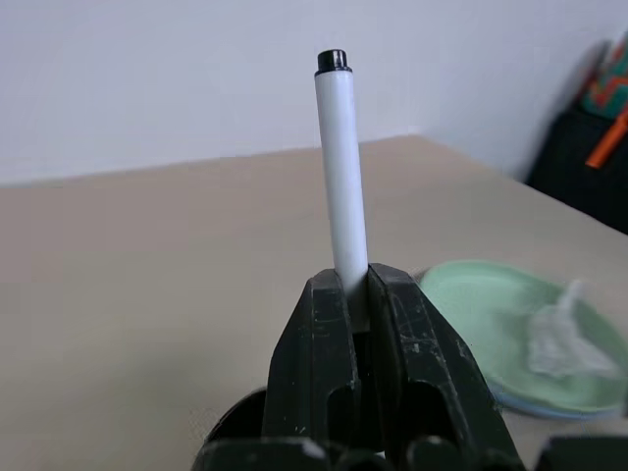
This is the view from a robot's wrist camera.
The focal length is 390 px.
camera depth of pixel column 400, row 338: 6.7 centimetres
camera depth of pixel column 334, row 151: 9.5 centimetres
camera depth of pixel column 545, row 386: 33.7 centimetres
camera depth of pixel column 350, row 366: 6.2 centimetres
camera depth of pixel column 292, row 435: 6.0 centimetres
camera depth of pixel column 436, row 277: 43.2 centimetres
